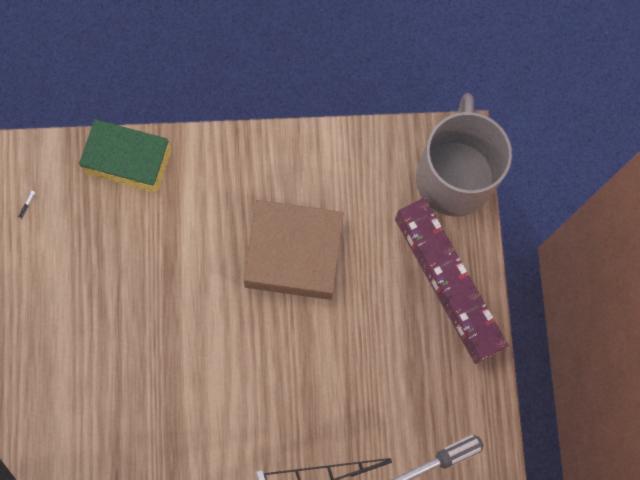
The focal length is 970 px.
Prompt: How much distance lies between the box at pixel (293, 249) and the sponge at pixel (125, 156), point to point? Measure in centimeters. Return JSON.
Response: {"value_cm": 21.8}

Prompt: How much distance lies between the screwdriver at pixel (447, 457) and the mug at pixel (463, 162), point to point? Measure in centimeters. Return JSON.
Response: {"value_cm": 36.3}

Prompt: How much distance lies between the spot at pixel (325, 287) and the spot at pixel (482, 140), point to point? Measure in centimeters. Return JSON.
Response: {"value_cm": 24.8}

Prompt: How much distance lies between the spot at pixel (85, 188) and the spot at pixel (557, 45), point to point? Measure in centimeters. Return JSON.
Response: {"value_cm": 126.1}

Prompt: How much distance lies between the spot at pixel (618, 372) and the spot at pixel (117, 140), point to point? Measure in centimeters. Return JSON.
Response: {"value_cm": 86.3}

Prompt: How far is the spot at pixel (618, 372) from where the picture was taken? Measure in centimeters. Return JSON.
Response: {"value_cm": 150.2}

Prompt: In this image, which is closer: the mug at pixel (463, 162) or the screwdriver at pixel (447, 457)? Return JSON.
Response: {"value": "screwdriver"}

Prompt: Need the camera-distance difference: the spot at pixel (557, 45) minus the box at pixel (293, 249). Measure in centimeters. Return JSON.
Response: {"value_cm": 98.6}

